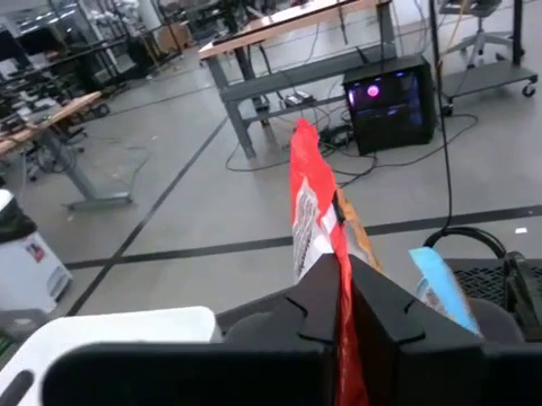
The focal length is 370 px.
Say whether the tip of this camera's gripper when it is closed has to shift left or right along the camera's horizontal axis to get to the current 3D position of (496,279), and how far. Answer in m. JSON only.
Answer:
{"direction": "right", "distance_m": 0.384}

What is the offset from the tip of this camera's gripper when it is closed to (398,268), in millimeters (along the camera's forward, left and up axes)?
(1358, -506, -254)

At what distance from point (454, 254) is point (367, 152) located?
112.2cm

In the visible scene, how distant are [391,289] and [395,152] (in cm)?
227.6

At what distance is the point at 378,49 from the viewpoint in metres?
2.20

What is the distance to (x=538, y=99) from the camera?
214.4cm

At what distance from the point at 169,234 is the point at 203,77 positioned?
3822 millimetres

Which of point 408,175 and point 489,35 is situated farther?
point 489,35

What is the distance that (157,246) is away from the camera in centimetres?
227.3

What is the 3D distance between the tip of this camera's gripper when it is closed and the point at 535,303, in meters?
0.24

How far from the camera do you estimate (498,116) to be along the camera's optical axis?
2.13m

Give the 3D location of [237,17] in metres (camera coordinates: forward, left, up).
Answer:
(2.851, 0.252, 1.438)

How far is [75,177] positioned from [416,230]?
254.4 cm

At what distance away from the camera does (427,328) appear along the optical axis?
0.06 m

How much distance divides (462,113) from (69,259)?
109.55 inches

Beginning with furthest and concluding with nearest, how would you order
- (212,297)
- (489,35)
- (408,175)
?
(489,35) > (408,175) > (212,297)

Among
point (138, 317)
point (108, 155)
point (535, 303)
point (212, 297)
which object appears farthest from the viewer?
point (108, 155)

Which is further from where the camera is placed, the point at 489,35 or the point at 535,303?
the point at 489,35

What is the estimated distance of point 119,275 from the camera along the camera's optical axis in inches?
84.68

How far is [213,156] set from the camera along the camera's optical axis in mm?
3169

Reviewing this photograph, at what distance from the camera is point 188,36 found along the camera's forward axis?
633.8 centimetres

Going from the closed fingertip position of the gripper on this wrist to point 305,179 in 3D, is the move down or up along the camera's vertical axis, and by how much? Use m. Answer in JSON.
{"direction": "up", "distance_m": 0.027}

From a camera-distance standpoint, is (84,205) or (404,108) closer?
(404,108)

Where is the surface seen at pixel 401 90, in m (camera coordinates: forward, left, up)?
(2.057, -0.757, 0.651)

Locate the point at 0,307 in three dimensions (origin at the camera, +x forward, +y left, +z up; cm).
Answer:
(200.1, 140.1, -54.4)

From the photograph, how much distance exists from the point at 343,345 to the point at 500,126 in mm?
2431

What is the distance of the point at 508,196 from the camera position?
1.57 m
